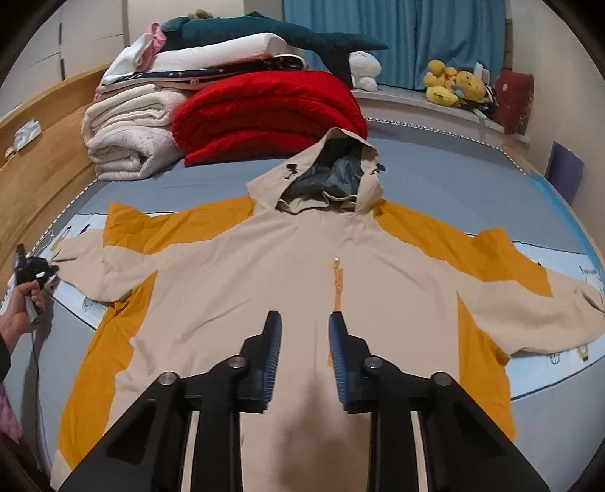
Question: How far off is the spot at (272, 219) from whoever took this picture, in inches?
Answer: I'd say 15.6 in.

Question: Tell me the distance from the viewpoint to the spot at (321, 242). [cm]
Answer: That's 36.4 cm.

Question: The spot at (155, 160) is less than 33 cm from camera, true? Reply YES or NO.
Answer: NO

